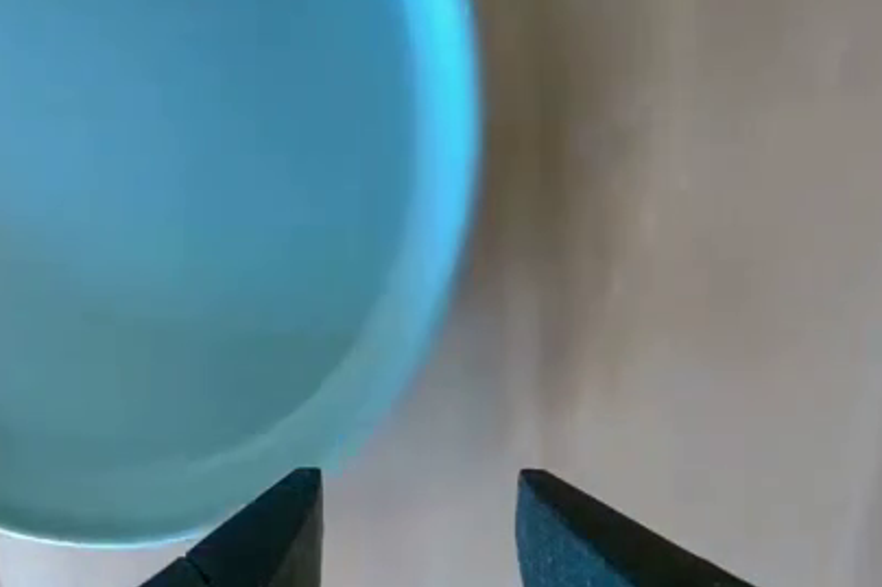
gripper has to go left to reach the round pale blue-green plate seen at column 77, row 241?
yes
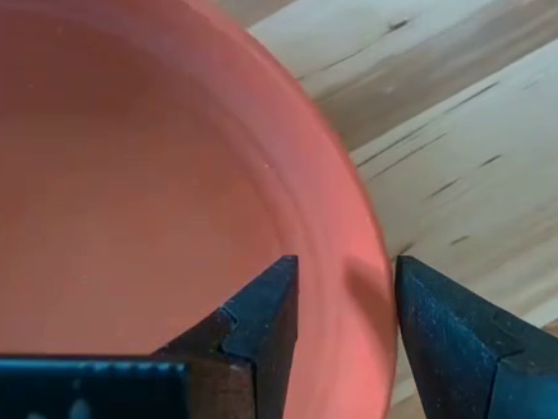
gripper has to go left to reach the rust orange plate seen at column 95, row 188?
yes
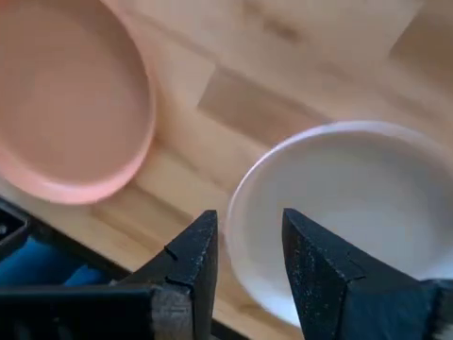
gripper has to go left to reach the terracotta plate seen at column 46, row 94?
yes
